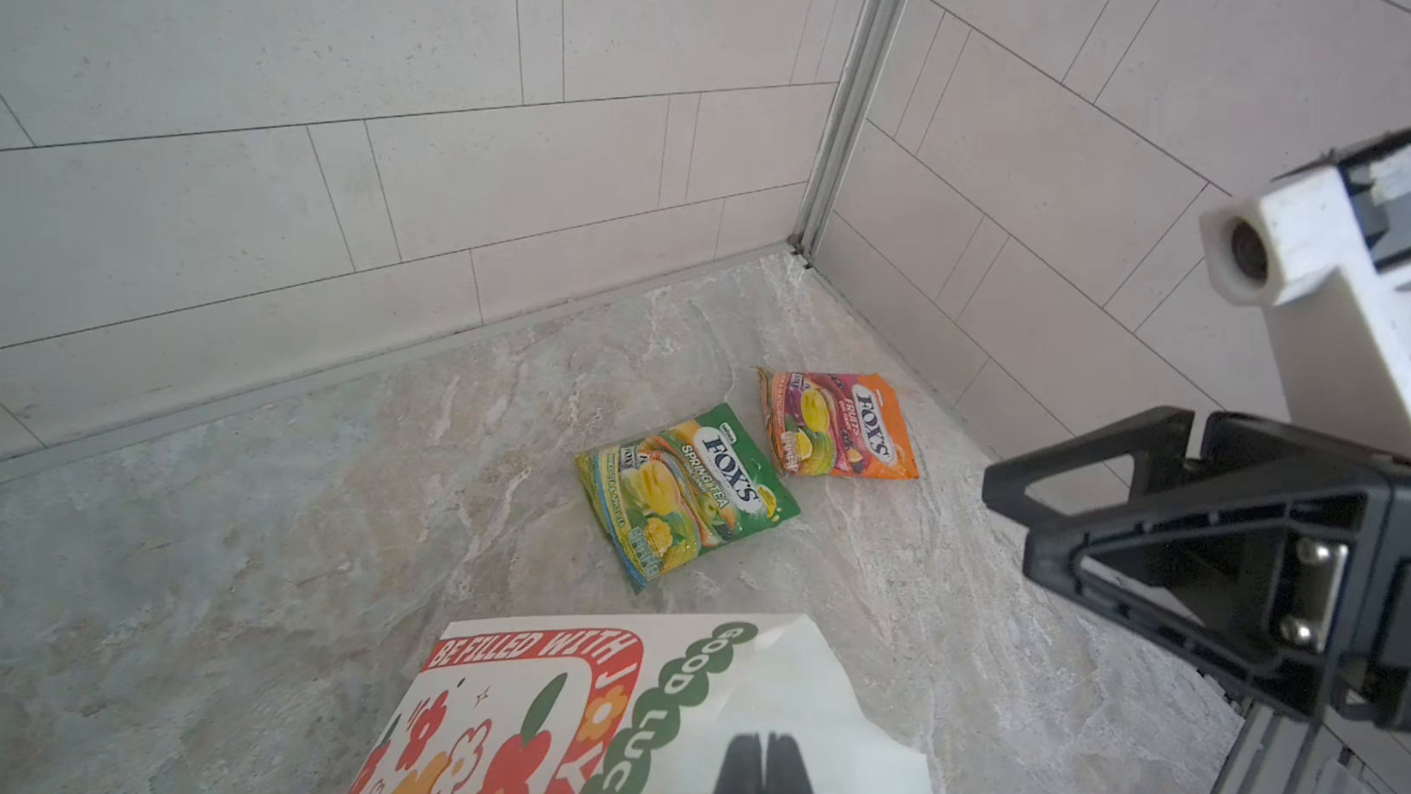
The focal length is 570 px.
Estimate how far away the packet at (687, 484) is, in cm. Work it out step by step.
True size ~ 16.3 cm
Opposite edges: (601, 525), (760, 451)
Size in pixels = sqrt((760 - 601)**2 + (525 - 451)**2) = 175 px
Depth = focal length * true size / size in pixels = 570 * 16.3 / 175 = 53.1 cm
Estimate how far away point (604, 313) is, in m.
0.648
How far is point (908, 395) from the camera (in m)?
0.693
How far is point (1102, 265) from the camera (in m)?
0.575
